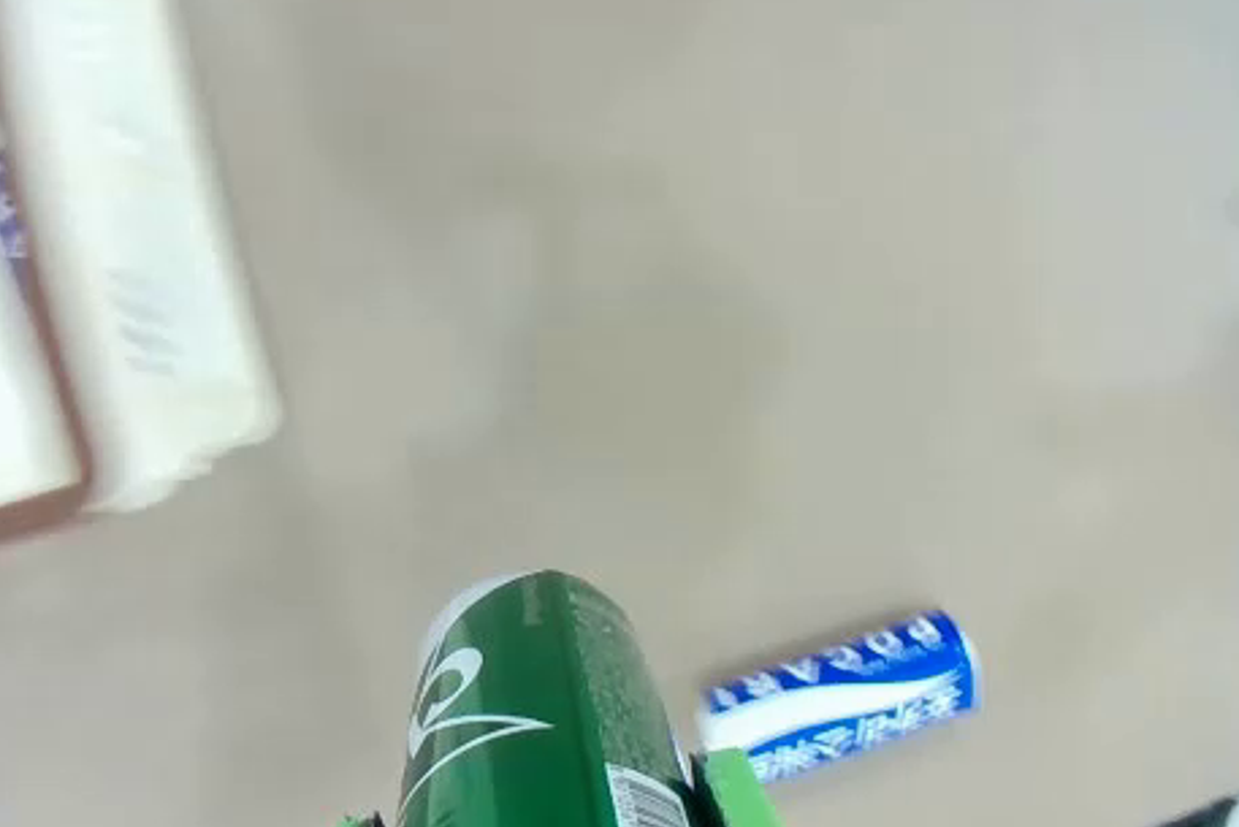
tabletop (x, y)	711,261
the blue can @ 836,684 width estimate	2 inches.
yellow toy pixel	Not found.
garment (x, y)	Not found.
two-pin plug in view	No.
